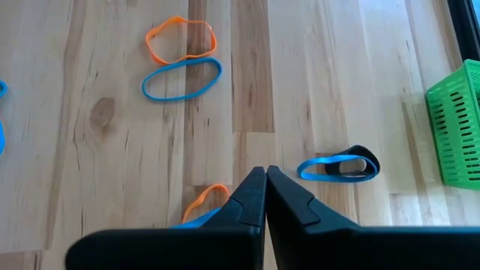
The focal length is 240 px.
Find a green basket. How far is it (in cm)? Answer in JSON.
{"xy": [452, 100], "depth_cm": 28.4}
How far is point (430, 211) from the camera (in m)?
0.280
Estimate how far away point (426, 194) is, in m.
0.284
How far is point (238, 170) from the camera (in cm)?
22.2
